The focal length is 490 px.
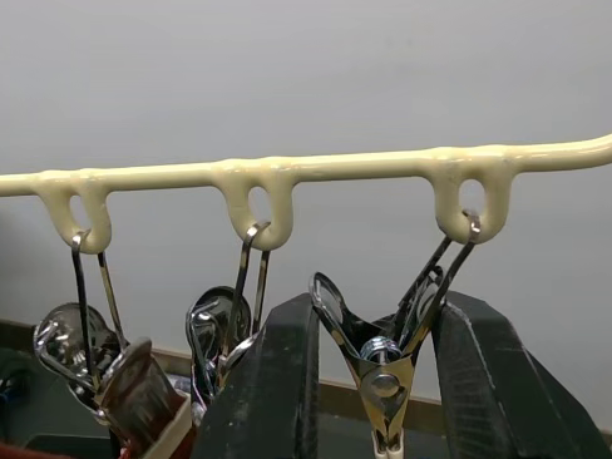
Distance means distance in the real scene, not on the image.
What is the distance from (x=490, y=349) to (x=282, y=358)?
0.032 m

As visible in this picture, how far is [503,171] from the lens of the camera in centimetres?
9.2

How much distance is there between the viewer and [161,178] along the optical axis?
115 mm

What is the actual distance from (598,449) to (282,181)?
0.242 feet

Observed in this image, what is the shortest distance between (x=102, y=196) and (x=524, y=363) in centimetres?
9.9

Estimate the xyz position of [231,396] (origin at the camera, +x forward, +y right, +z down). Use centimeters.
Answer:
(6.9, -1.1, 2.4)

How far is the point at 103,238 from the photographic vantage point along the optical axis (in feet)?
0.438

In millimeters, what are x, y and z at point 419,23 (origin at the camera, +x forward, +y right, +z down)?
(695, 161, -292)

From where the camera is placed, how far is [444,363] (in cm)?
9.1

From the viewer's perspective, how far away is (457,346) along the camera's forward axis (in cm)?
8.4

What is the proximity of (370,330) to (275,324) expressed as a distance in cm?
2.9

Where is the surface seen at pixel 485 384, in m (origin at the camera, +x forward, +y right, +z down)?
(0.068, 0.026, 0.022)

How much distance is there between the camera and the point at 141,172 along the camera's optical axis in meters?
0.116

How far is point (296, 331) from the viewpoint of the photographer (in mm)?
80

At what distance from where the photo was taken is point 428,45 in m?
0.703

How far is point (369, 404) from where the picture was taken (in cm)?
10.5
